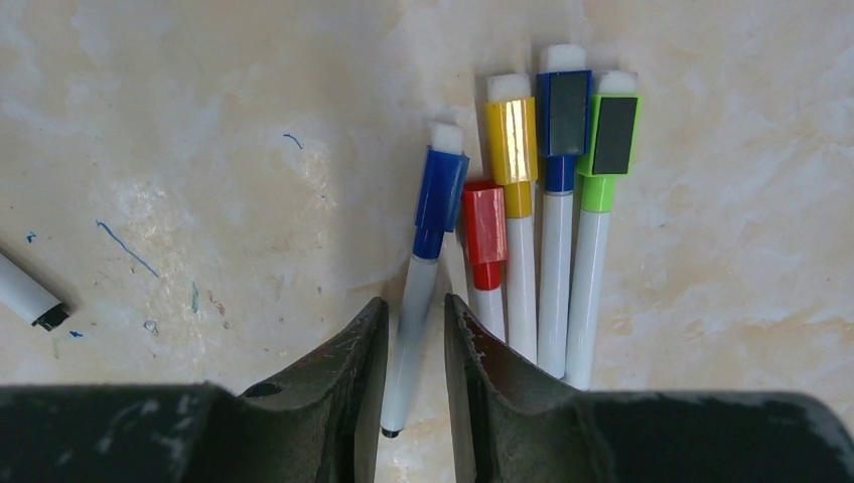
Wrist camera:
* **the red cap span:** 3.5 centimetres.
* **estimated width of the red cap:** 1.2 centimetres.
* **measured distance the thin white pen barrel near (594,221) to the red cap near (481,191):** 3.8 centimetres.
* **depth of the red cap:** 12.7 centimetres.
